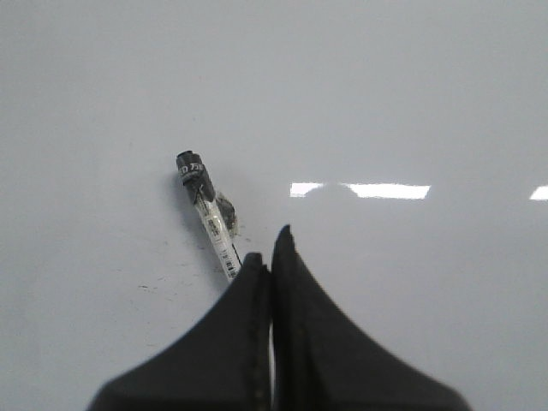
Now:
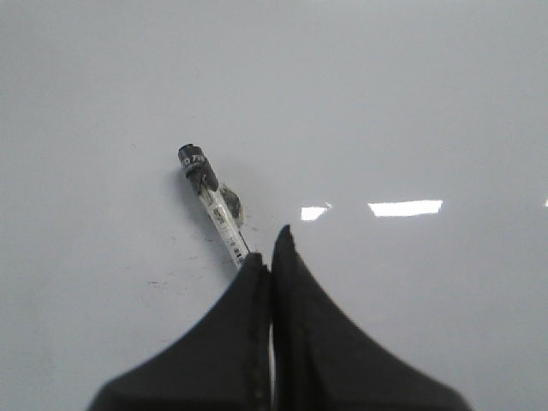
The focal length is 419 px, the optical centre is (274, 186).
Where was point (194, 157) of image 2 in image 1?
[193, 165]
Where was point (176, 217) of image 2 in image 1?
[170, 222]
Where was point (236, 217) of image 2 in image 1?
[230, 228]
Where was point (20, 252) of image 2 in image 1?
[9, 246]
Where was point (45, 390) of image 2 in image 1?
[30, 385]
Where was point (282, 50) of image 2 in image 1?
[289, 57]
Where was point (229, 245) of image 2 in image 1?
[221, 257]
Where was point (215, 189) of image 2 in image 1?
[211, 200]
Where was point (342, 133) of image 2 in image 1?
[344, 148]
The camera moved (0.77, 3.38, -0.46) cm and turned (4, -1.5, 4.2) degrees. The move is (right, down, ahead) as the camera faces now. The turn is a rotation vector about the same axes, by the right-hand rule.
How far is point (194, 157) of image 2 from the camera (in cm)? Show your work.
In image 1: (193, 165)
Lens distortion: small
Without the rotation = (193, 165) rotated by (-4, 1.5, -4.2) degrees = (204, 200)
Parallax in y = 200 - 157 = 43 px
Pixels from centre = 200 - 186 = 14 px
Depth = (focal length * move down - pixels from centre * move ahead) / parallax = (419 * 3.38 - 14 * (-0.46)) / 43 = (1416.22 - (-6.44)) / 43 = 1422.66 / 43 = 33.1 cm
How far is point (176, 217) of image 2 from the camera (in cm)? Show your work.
In image 1: (170, 222)
Lens distortion: small
Without the rotation = (170, 222) rotated by (-4, 1.5, -4.2) degrees = (185, 259)
Parallax in y = 259 - 217 = 42 px
Pixels from centre = 259 - 186 = 73 px
Depth = (focal length * move down - pixels from centre * move ahead) / parallax = (419 * 3.38 - 73 * (-0.46)) / 42 = (1416.22 - (-33.58)) / 42 = 1449.8 / 42 = 34.5 cm
